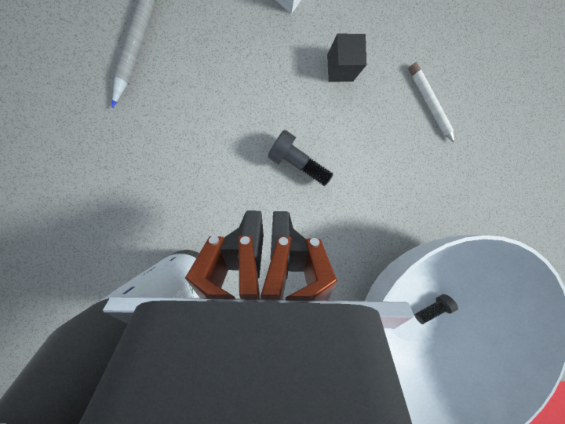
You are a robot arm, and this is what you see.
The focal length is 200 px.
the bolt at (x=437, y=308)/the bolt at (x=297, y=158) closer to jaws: The bolt at (x=297, y=158)
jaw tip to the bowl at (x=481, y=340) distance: 29.0 centimetres
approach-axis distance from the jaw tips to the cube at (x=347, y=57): 14.6 centimetres
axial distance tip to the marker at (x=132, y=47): 14.4 centimetres
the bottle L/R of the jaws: Left
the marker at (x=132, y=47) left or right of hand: Left
